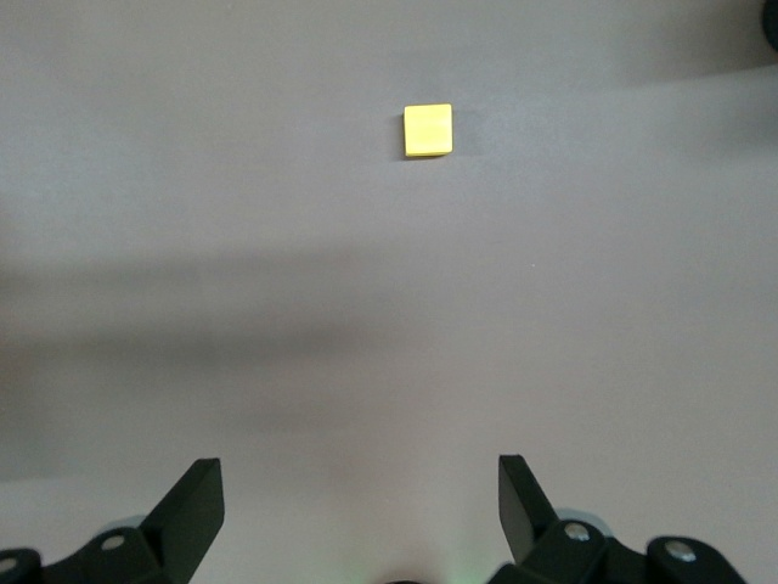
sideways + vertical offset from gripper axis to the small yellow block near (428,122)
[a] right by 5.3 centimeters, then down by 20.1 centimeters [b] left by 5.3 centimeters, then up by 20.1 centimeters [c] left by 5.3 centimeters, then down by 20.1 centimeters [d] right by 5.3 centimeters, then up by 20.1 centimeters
d

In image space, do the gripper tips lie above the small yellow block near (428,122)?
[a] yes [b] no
b

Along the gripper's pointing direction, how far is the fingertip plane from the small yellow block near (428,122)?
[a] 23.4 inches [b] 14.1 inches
b

